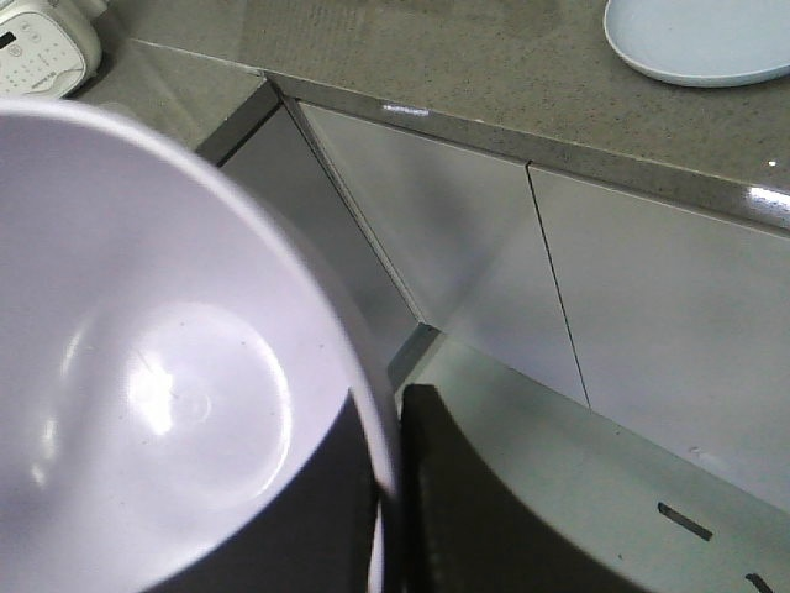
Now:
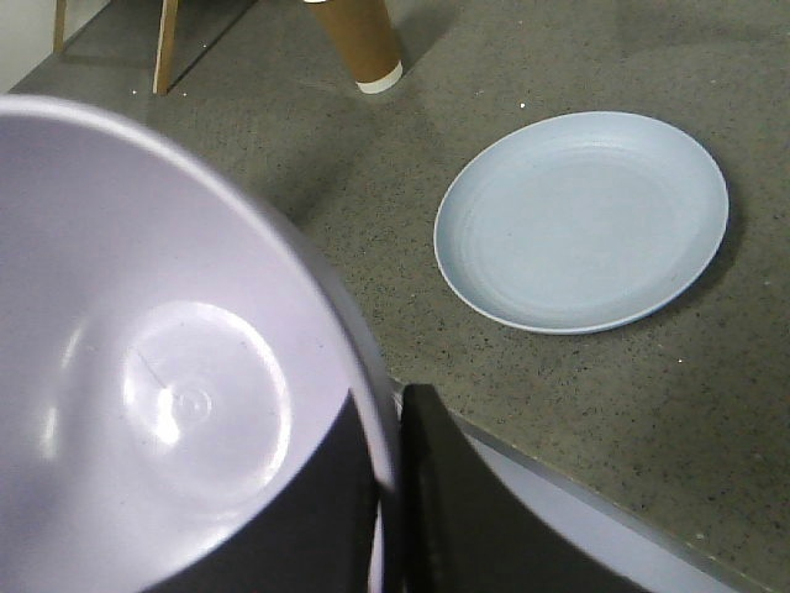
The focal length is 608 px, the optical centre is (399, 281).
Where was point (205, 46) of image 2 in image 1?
out of view
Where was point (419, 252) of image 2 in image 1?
[583, 53]
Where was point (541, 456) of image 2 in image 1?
[724, 170]
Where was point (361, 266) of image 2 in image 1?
[527, 69]
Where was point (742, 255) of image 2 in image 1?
out of view
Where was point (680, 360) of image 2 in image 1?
out of view
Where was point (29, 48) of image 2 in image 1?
out of view
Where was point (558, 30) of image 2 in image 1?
out of view
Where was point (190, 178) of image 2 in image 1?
moved
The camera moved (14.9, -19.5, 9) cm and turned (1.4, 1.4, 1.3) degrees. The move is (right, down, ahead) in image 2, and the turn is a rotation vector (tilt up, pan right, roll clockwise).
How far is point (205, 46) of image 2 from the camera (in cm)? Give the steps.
In image 1: out of view, so can't triangulate
Depth ~ 97.6 cm
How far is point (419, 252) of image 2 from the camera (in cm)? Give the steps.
In image 1: (583, 53)
Lens distortion: small
Corrected for the turn = (583, 53) rotated by (-1.4, -1.4, -1.3) degrees = (560, 67)
Parallax in y = 67 - 252 = -185 px
Pixels from centre = 67 - 281 = -214 px
Depth = (focal length * move down - pixels from centre * move ahead) / parallax = (608 * (-19.5) - (-214) * 9) / (-185) = (-11856 - (-1926)) / (-185) = -9930 / (-185) = 53.7 cm
